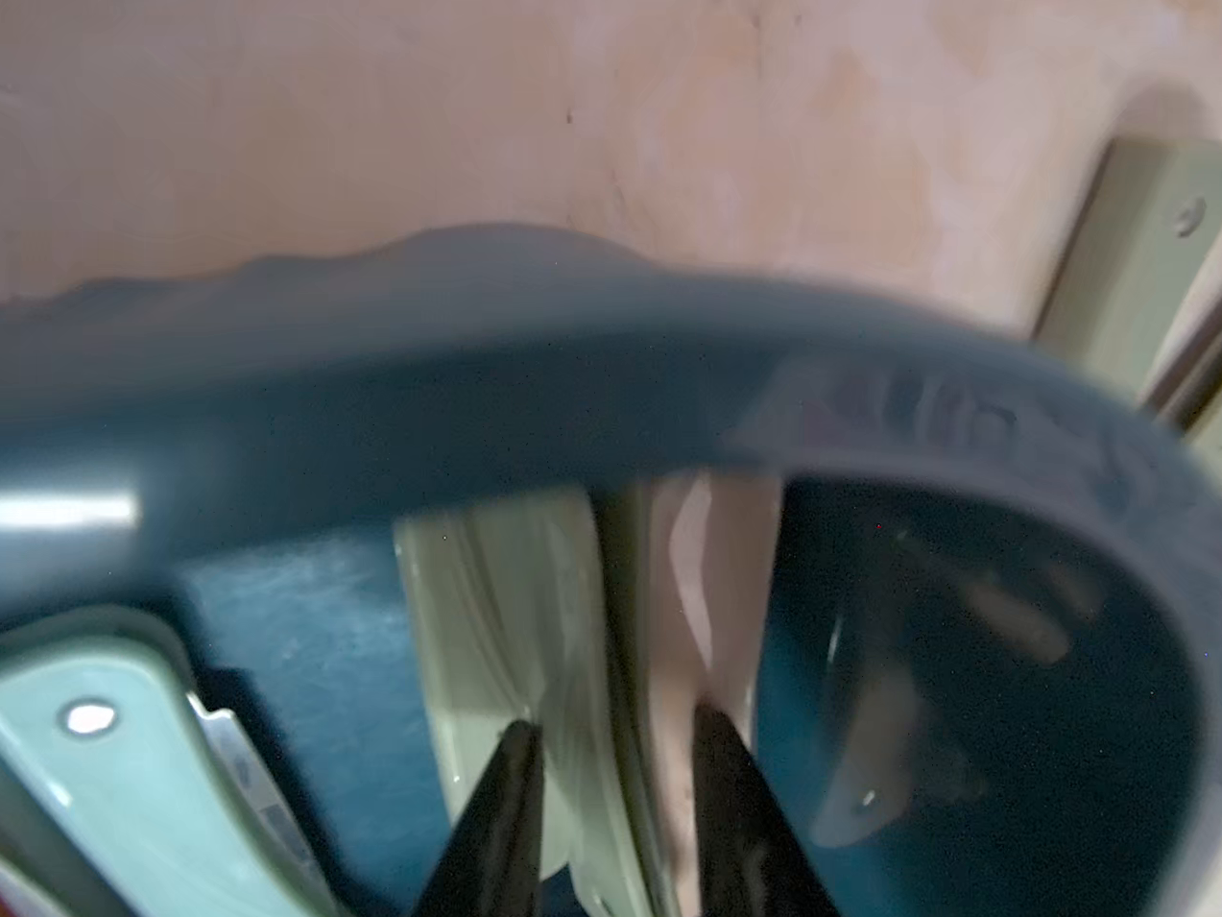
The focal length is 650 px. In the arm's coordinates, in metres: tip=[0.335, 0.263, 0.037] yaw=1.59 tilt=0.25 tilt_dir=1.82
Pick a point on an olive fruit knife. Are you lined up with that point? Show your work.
Olive fruit knife: pixel (589, 628)
Where the gripper would land: (622, 759)
Offset right in the image: about -0.005 m
Offset up in the image: about 0.022 m
Image right, in the arm's axes = (cos(yaw), sin(yaw)) = (cos(1.59), sin(1.59)) = (-0.019, 1.000)
Image up, in the arm's axes = (-sin(yaw), cos(yaw)) = (-1.000, -0.019)
Move = offset right * image right + offset up * image up = -0.005 * (-0.019, 1.000) + 0.022 * (-1.000, -0.019) = (-0.022, -0.005) m
Goal = tip + move = (0.335, 0.263) + (-0.022, -0.005) = (0.313, 0.258) m
Distance to move = sqrt((-0.022)^2 + (-0.005)^2) = 0.023 m
Lined up (within 0.02 m)? 0.023 >= 0.02, so no
